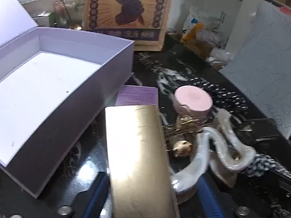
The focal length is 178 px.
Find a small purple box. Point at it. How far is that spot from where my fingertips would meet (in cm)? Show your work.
Where the fingertips would meet: pixel (151, 175), depth ≈ 13.1 cm
Small purple box: pixel (136, 96), depth ≈ 21.7 cm
Ahead = object depth - fingertip depth = 21.7 - 13.1 = 8.6 cm
Right of the fingertips ≈ -1.9 cm
Down from the fingertips ≈ -7.7 cm
Total distance = √(ahead² + right² + down²) = √(8.6² + (-1.9)² + (-7.7)²) = 11.7 cm
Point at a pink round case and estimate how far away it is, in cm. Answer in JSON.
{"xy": [192, 101], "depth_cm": 21.8}
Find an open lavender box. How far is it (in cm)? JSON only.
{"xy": [83, 113], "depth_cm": 17.7}
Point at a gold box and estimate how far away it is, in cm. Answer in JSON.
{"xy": [140, 165], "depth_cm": 12.6}
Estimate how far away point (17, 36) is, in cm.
22.1
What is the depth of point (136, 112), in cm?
14.6
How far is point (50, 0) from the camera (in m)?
0.268
